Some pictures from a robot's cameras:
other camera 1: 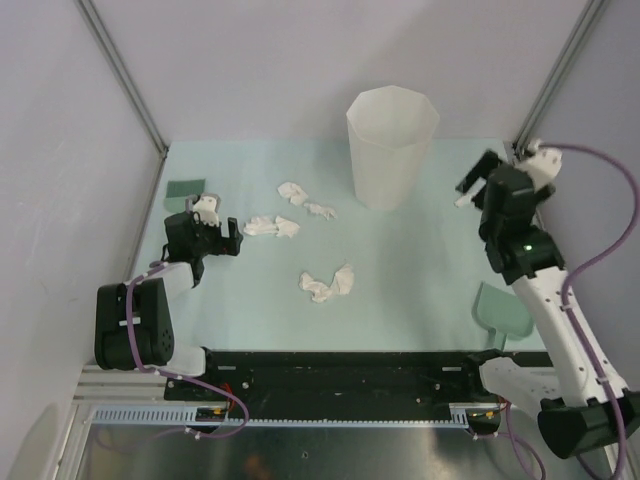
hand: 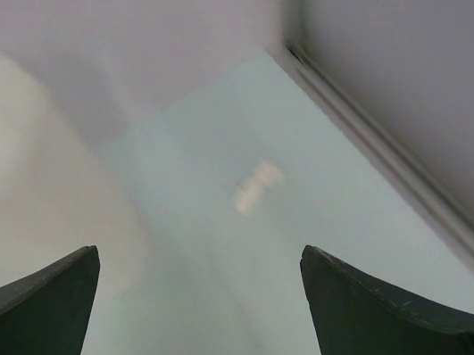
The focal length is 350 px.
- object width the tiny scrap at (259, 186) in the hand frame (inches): 1.5
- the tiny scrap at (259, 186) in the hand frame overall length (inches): 3.4
